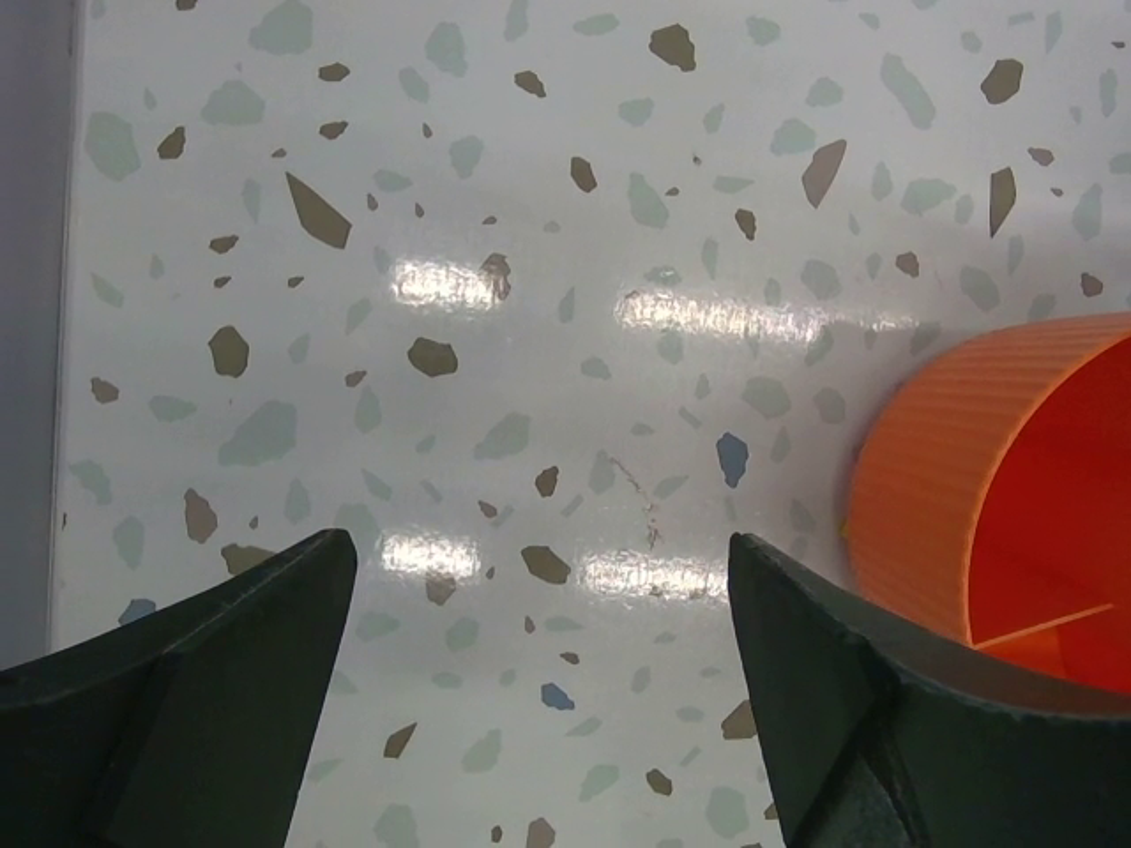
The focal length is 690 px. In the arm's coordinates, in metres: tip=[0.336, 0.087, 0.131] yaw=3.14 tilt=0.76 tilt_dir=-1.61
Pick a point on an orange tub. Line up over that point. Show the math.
Orange tub: pixel (1031, 555)
Where the gripper would land: (538, 467)
Gap right in the picture ≈ 0.158 m
Gap up in the picture ≈ -0.021 m
Picture right, in the arm's axes = (cos(yaw), sin(yaw)) = (cos(3.14), sin(3.14)) = (-1.000, 0.002)
Picture up, in the arm's axes = (-sin(yaw), cos(yaw)) = (-0.002, -1.000)
Move = gap right * picture right + gap up * picture up = 0.158 * (-1.000, 0.002) + (-0.021) * (-0.002, -1.000) = (-0.158, 0.021) m
Goal = tip + move = (0.336, 0.087) + (-0.158, 0.021) = (0.178, 0.108) m
Length of the move = sqrt((-0.158)^2 + 0.021^2) = 0.159 m
Lined up to begin with (within 0.02 m)? 0.159 >= 0.02, so no
